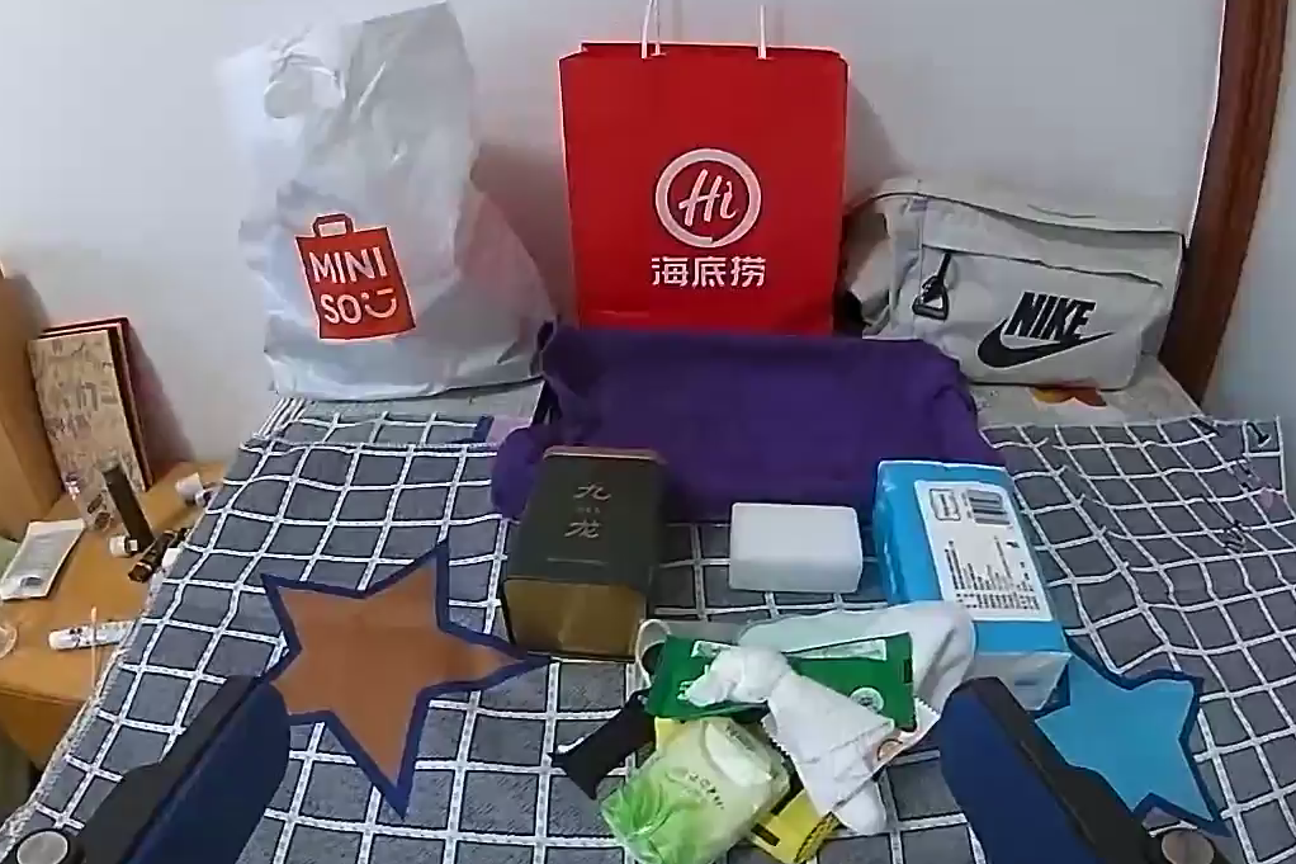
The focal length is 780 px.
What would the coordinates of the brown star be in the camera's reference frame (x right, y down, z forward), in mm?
(-147, 118, 428)
